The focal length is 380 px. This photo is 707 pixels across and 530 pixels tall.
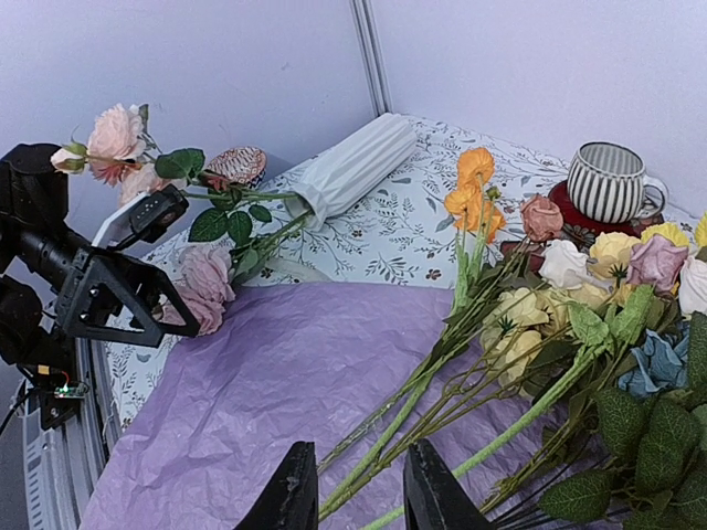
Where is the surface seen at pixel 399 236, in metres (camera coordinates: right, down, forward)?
(0.055, -0.032, 0.467)

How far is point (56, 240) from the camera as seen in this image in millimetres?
268

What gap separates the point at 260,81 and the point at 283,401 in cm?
56.8

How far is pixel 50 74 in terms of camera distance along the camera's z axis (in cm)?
40.1

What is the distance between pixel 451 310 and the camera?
34.9 centimetres

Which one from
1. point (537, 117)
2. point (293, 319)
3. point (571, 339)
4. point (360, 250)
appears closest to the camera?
point (571, 339)

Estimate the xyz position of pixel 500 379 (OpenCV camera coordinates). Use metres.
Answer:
(0.121, 0.097, 0.287)

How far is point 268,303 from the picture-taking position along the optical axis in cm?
41.8

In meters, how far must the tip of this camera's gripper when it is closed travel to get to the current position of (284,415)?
0.241

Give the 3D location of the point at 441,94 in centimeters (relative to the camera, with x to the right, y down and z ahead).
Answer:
(16.5, -32.3, 65.9)

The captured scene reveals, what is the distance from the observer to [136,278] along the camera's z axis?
31.5 cm

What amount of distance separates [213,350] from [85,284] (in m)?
0.178

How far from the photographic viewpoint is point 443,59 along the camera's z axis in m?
0.598

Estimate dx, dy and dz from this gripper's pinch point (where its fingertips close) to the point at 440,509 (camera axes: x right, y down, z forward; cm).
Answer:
(1.5, -0.5, -3.3)

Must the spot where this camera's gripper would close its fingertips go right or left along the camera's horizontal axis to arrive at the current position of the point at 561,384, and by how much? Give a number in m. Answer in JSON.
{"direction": "right", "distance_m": 0.148}

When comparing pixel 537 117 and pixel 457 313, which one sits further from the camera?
pixel 537 117

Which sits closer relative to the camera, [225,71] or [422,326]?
[422,326]

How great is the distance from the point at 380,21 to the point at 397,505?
0.785 metres

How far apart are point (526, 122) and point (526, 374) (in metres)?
0.446

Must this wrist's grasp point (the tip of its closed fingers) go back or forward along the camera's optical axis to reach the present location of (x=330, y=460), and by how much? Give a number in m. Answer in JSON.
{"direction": "forward", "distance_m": 0.177}

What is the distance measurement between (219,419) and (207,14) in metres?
0.613

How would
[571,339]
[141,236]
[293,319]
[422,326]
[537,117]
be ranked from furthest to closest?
1. [537,117]
2. [293,319]
3. [422,326]
4. [141,236]
5. [571,339]

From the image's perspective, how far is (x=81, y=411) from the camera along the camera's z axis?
350mm

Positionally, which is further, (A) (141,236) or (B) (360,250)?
(B) (360,250)

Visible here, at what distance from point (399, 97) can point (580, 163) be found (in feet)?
1.603

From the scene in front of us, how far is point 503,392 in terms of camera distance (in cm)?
28.4

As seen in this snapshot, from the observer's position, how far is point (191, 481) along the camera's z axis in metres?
0.272
